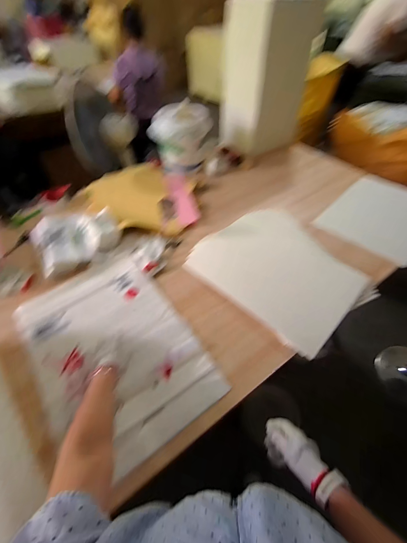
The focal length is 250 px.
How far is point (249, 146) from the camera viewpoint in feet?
4.306

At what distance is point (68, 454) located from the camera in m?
0.372

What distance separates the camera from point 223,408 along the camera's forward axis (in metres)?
0.609

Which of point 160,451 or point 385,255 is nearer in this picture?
point 160,451

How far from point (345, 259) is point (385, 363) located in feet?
3.082

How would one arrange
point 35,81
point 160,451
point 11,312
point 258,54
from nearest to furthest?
point 160,451 < point 11,312 < point 258,54 < point 35,81

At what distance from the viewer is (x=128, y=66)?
179.1 centimetres

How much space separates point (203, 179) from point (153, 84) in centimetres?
126.6

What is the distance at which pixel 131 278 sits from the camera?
33.60 inches

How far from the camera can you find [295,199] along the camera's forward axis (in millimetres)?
1144

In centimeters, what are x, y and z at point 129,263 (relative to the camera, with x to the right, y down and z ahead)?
(-26.9, -2.9, 89.0)

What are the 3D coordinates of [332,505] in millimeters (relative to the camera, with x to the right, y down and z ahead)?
(211, 383, 402)

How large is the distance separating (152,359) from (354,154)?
1.856m

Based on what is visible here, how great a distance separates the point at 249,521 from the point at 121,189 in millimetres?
1154

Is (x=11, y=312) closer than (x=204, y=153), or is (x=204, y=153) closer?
(x=11, y=312)

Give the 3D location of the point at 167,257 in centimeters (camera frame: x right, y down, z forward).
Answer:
(-13.2, -5.1, 90.9)

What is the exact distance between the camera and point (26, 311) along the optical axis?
2.481 feet

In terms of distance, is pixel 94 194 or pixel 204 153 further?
pixel 204 153

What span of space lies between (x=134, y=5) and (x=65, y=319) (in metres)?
2.127

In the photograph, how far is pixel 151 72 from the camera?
1.844m

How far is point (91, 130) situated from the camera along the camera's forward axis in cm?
118.9

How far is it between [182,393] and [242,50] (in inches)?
57.96

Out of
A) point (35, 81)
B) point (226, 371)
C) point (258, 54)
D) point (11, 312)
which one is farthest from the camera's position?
point (35, 81)
